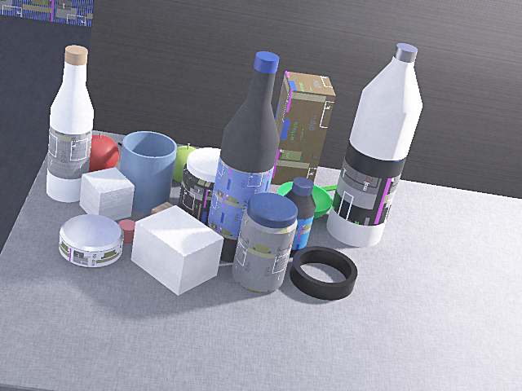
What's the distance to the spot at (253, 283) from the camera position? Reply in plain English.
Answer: Somewhere near 110.2 cm.
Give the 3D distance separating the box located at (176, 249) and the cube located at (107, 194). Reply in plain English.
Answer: That's roughly 16.9 cm.
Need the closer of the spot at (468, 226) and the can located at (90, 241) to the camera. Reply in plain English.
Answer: Looks like the can located at (90, 241).
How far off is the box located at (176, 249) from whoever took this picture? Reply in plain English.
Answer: The depth is 105.5 cm.
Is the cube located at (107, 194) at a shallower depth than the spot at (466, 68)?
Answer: Yes
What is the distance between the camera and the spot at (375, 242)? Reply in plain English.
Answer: Estimated at 126.8 cm.
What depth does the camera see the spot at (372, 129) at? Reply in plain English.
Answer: Estimated at 116.0 cm.
